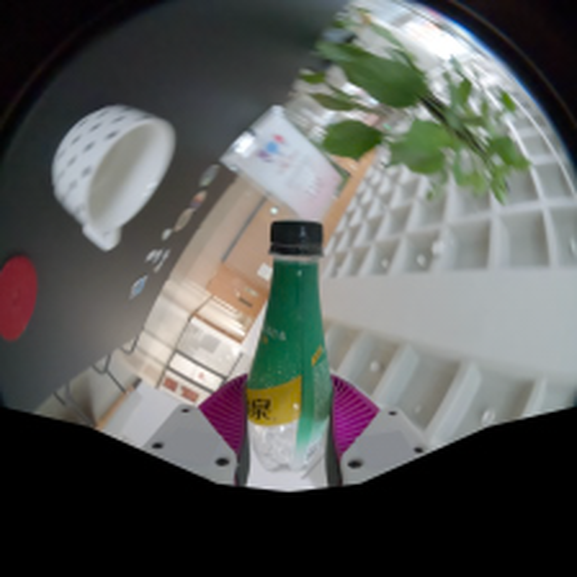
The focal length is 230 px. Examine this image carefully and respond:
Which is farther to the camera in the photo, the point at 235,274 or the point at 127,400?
the point at 235,274

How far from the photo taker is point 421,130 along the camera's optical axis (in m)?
0.386

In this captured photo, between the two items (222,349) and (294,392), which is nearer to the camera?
(294,392)

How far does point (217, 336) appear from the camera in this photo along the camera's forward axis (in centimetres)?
661.1

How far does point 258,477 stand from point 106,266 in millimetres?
3144

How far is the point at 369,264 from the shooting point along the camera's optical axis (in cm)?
482.0

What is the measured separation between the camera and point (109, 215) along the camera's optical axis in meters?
0.128

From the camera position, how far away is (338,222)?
24.818 feet

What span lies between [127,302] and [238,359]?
7.025m

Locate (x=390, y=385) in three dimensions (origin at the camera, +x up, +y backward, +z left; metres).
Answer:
(-1.279, -2.552, -1.336)

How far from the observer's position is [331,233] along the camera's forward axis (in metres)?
7.555

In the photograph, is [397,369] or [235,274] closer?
[397,369]

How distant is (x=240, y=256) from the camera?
6.885 meters

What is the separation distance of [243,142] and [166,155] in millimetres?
420

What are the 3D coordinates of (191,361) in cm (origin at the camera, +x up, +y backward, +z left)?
(-229.7, -627.8, 300.2)

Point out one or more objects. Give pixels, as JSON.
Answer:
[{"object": "black cap", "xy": [297, 238]}]

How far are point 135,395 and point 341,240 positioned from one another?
6.881 metres

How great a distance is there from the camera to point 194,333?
20.872 feet
